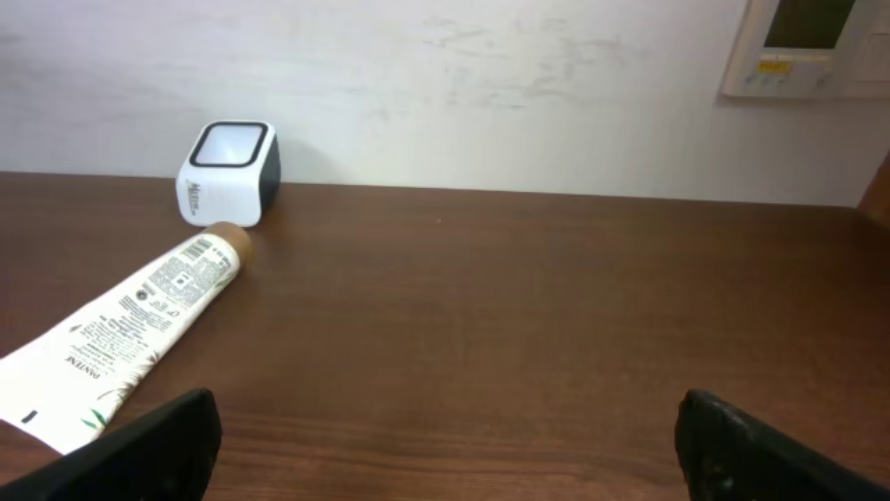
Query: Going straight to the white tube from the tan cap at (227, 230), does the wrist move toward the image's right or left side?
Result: left
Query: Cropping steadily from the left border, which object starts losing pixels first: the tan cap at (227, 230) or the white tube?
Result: the white tube
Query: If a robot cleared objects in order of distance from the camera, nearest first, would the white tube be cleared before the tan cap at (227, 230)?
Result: yes
